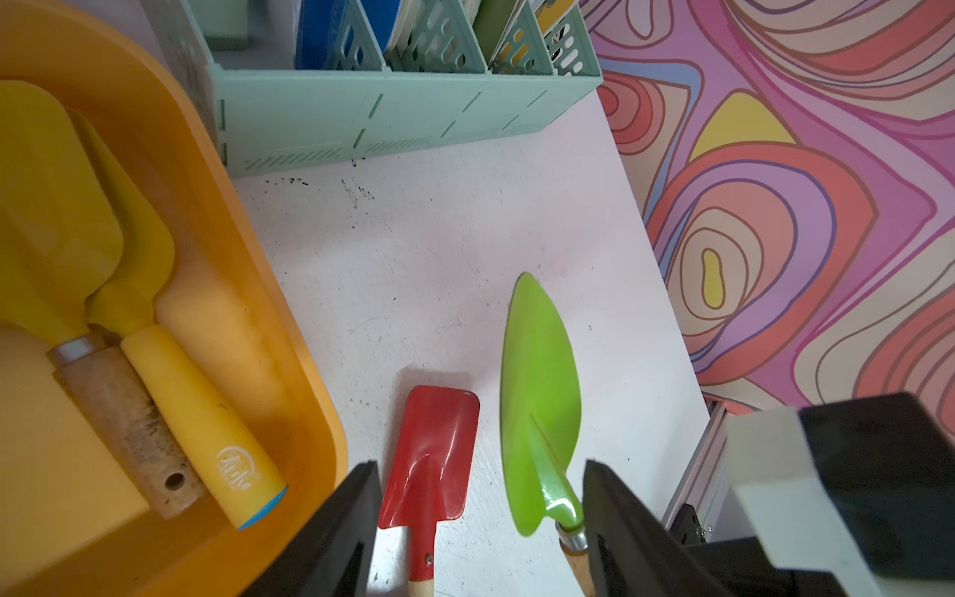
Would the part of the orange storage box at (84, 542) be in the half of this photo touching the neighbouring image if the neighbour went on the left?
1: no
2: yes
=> 2: yes
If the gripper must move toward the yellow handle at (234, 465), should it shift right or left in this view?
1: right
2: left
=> 2: left
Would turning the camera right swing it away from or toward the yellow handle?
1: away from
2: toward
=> 1: away from
